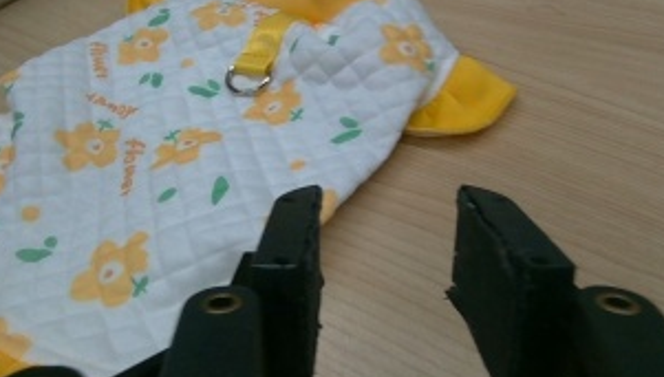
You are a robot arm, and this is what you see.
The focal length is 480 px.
Q: What's the z-distance of the surface at x=223, y=287 from the camera? Tell me briefly.
A: Estimated at 2.9 inches.
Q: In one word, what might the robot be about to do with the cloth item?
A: Grasping
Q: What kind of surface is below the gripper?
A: A light wood-grain surface
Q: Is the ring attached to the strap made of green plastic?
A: No, it's silver-coloured metal
